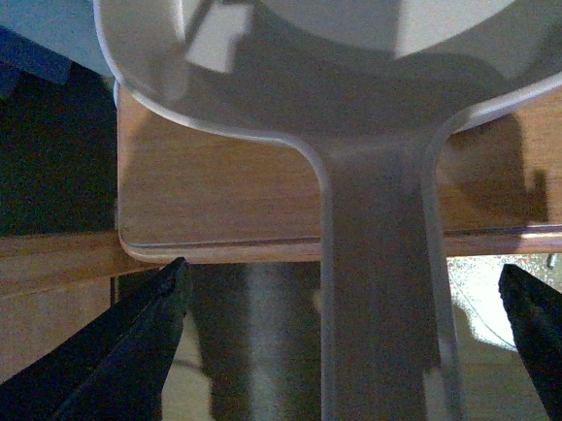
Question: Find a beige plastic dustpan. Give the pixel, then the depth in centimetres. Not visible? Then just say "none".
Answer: (x=320, y=14), 18 centimeters

